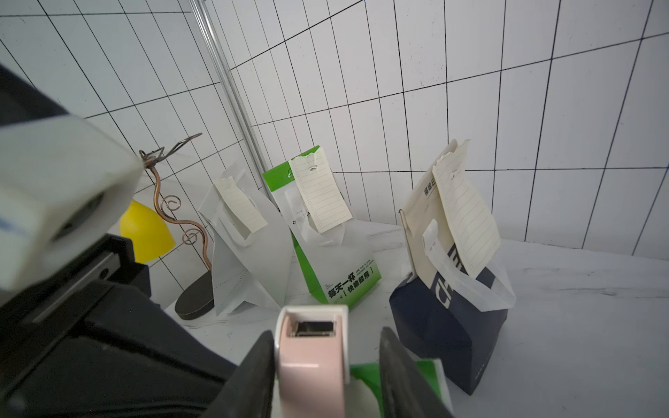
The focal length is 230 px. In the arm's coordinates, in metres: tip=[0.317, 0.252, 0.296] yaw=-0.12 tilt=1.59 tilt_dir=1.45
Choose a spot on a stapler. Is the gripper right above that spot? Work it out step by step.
Stapler: pixel (310, 361)
Spot straight below the gripper: (326, 342)
Error right in the picture ≈ -0.004 m
Error up in the picture ≈ -0.011 m
Picture right, in the arm's axes = (cos(yaw), sin(yaw)) = (cos(-0.12), sin(-0.12)) = (0.993, -0.120)
Picture up, in the arm's axes = (-sin(yaw), cos(yaw)) = (0.120, 0.993)
Move = error right * picture right + error up * picture up = -0.004 * (0.993, -0.120) + (-0.011) * (0.120, 0.993) = (-0.005, -0.010) m
New position = tip + move = (0.317, 0.252) + (-0.005, -0.010) = (0.312, 0.242) m
Length of the move = sqrt((-0.005)^2 + (-0.010)^2) = 0.011 m
Lined up (within 0.02 m)? 0.011 < 0.02, so yes
